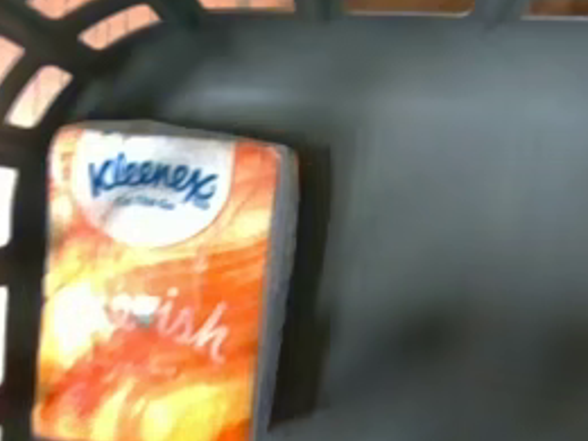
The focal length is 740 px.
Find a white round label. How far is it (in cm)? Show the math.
Pixel: (148, 179)
Edges: (74, 185), (227, 196)
Span in the image = sqrt((227 - 74)^2 + (196 - 185)^2) = 153 px
Physical span ≈ 3.5 cm
Distance from the camera = focal length * physical span / span in the image = 740 * 3.5 / 153 = 16.9 cm
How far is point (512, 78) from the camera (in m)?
0.17
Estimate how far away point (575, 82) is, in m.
0.16
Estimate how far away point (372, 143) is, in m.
0.18
